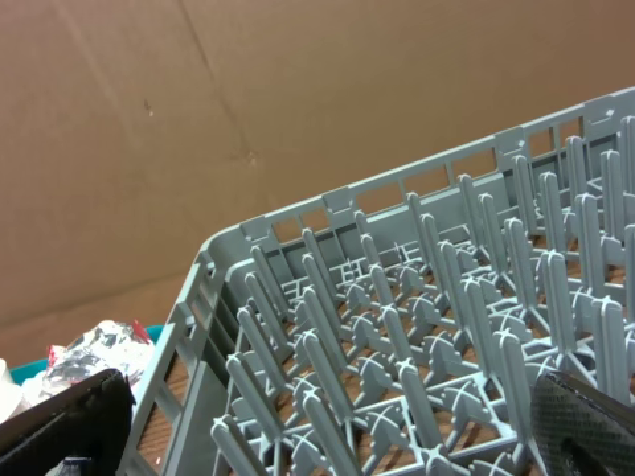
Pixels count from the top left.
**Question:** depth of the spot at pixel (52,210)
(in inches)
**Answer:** approx. 25.4 in

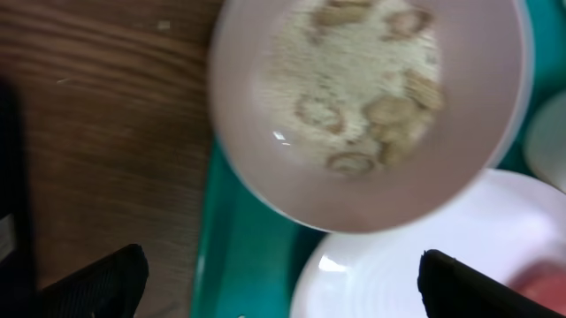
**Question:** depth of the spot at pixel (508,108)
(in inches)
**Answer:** approx. 4.4 in

